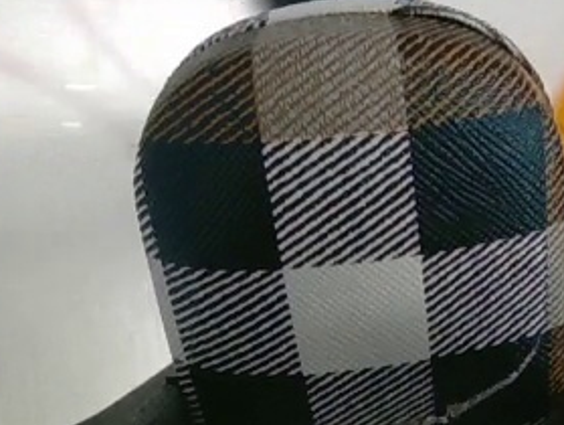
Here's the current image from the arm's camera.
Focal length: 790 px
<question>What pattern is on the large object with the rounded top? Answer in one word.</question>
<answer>Plaid</answer>
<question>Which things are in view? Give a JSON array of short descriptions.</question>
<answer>["large fabric object with a rounded top", "pale, shiny background surface", "dark shape at the lower left", "orange-yellow patch at the right edge"]</answer>
<question>For the log: distance between the spot at pixel x=249, y=205 and the spot at x=364, y=282? (Unit: cm) Reply in plain English.</question>
<answer>I'd say 1.8 centimeters.</answer>
<question>What's the depth to the spot at pixel x=249, y=205? (Unit: cm) Reply in plain English.</question>
<answer>10.6 centimeters, roughly.</answer>
<question>For this image, is the spot at x=364, y=282 less than 6 centimeters away from the camera? (Y/N)</question>
<answer>N.</answer>
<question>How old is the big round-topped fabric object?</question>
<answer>I can't tell its age from the photo.</answer>
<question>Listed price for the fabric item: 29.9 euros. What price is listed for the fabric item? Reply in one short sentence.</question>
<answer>The listed price is 29.9 euros.</answer>
